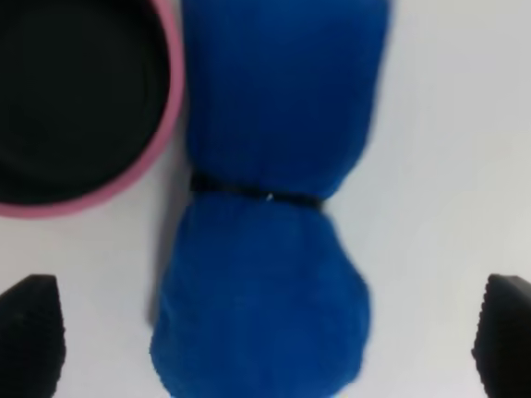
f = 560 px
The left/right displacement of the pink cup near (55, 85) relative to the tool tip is 7.3 centimeters left.
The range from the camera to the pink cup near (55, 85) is 20.3 centimeters.
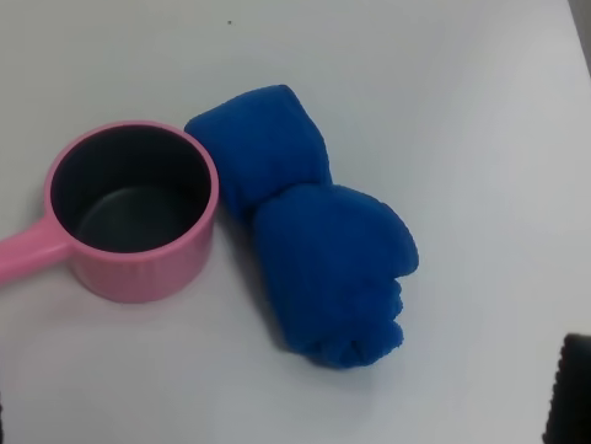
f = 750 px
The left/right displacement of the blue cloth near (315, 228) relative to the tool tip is 2.9 centimeters right.
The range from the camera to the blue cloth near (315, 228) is 35.9 centimeters.
